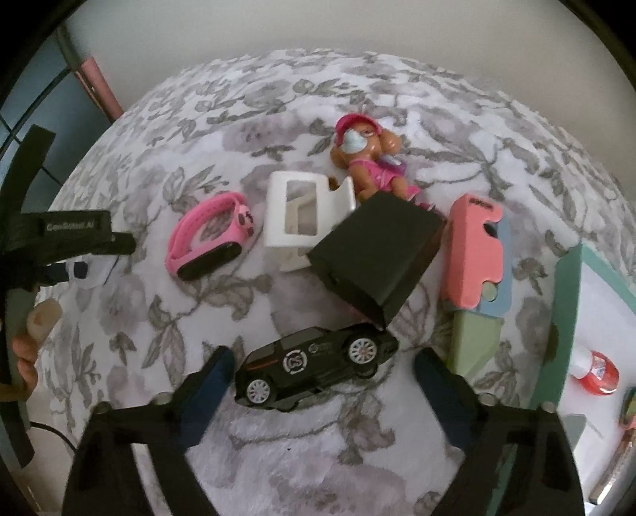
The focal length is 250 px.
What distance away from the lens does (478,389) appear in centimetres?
10.2

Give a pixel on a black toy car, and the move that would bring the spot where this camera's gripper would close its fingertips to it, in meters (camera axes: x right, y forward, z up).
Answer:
[316, 367], offset (-0.003, -0.039, 0.003)

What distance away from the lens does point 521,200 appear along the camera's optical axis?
135 millimetres

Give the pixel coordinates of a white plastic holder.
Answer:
(298, 210)

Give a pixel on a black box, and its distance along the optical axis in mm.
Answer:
(378,254), 94 mm

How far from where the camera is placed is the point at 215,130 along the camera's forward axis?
0.210 m

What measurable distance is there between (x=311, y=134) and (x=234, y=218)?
10.5cm

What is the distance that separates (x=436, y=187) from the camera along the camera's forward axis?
5.81 inches

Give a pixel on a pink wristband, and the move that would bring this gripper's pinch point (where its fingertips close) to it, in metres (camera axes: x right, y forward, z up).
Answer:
(207,234), offset (-0.082, 0.027, 0.068)

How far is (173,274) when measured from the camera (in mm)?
133

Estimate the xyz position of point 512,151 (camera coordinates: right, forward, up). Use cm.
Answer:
(16.9, 14.6, 11.4)

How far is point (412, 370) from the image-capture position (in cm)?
11.1

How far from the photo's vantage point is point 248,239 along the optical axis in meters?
0.148

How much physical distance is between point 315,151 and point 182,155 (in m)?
0.135

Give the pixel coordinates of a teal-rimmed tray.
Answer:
(572, 302)

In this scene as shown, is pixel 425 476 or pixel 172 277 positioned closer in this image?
pixel 425 476

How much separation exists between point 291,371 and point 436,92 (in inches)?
12.10

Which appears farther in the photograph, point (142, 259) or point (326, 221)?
point (142, 259)

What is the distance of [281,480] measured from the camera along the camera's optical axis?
0.096 m

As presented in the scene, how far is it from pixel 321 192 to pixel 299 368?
9.1cm

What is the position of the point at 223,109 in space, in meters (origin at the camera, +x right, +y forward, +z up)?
(-0.120, 0.228, 0.208)

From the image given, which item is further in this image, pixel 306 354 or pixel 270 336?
pixel 270 336

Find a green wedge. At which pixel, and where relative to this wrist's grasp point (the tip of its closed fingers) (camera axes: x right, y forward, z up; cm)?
(473,341), offset (7.2, -3.0, 0.6)
